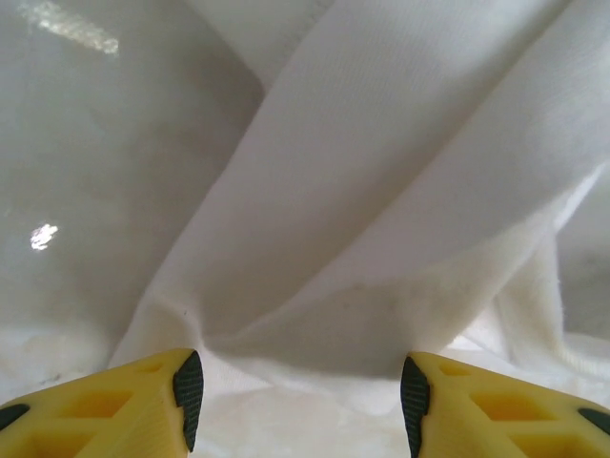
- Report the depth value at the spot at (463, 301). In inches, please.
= 4.3
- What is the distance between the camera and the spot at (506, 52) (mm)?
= 97
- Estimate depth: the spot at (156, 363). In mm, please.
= 82
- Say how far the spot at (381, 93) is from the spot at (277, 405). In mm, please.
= 105
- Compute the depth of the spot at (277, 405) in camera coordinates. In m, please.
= 0.130
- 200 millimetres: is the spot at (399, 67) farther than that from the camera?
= No
